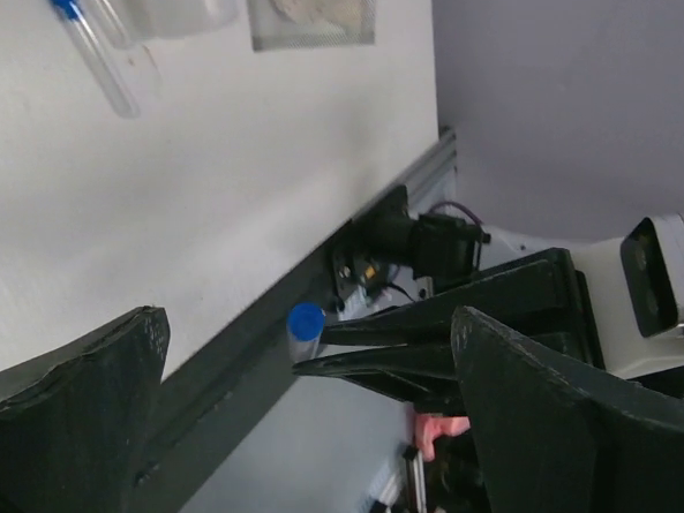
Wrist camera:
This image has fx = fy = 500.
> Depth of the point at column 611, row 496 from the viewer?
70 mm
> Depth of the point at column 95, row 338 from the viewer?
109 mm
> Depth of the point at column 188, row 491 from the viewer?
441 mm
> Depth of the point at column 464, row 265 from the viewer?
556 mm
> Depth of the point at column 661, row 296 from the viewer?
196 mm
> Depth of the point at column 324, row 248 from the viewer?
568 mm
